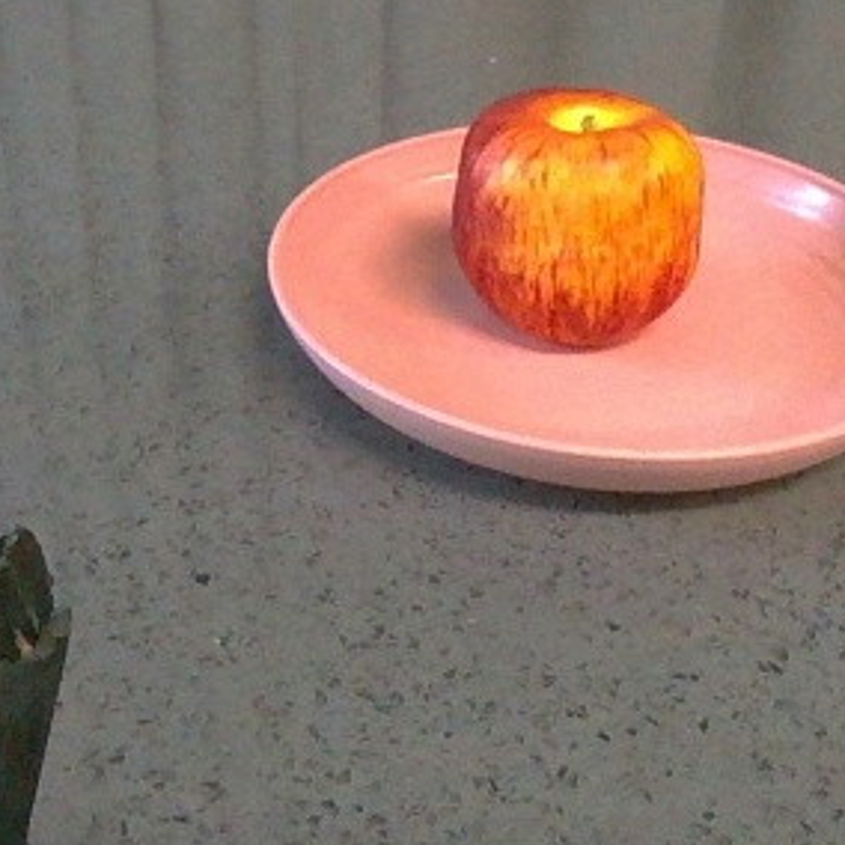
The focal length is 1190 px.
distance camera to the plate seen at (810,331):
14 in
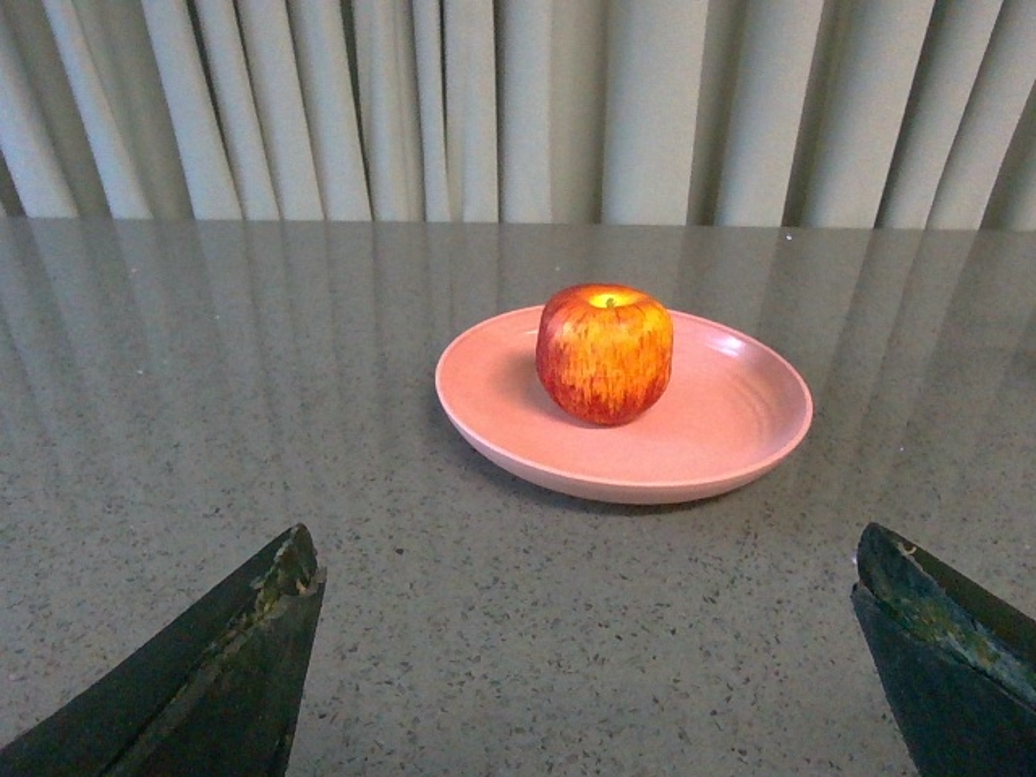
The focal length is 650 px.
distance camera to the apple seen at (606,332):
12 in
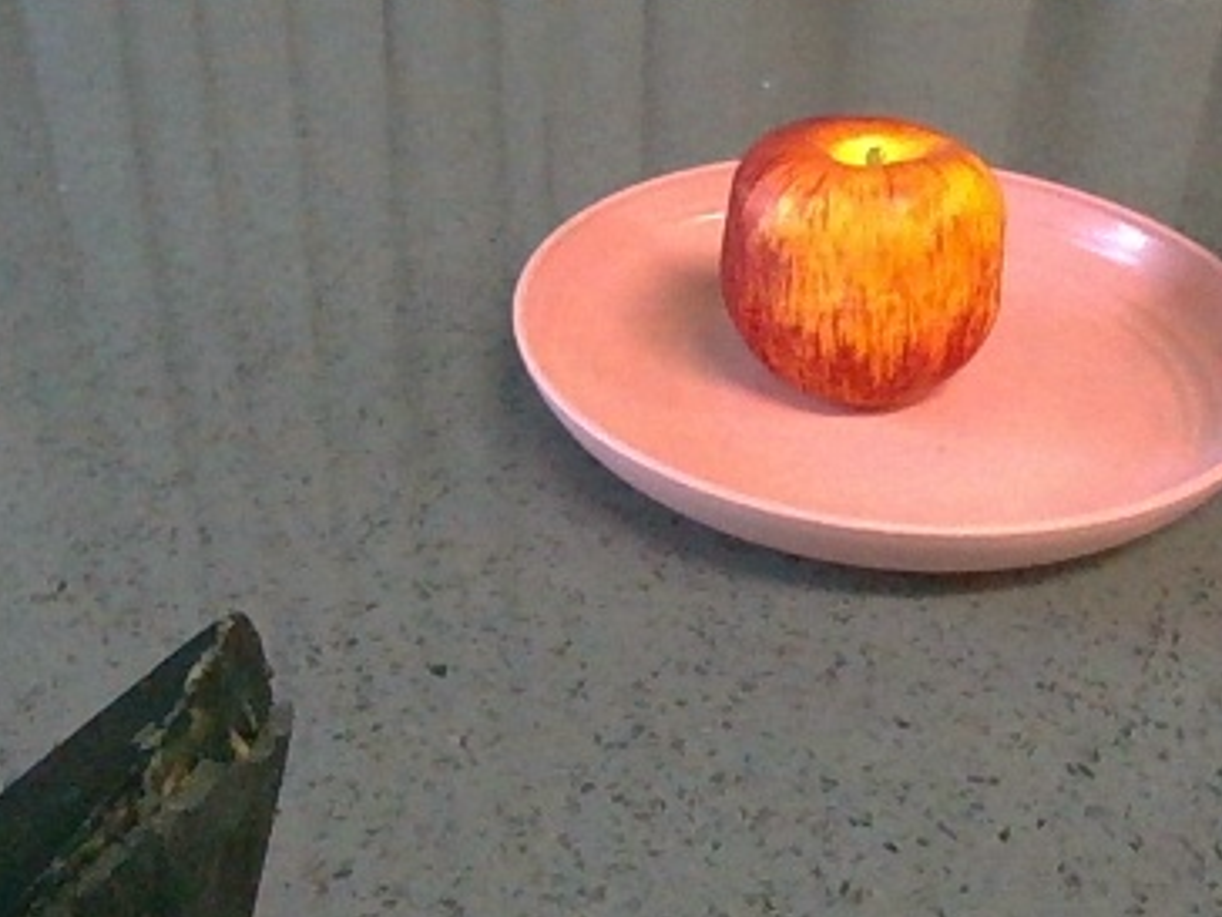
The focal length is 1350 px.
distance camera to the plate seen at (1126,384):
14 in
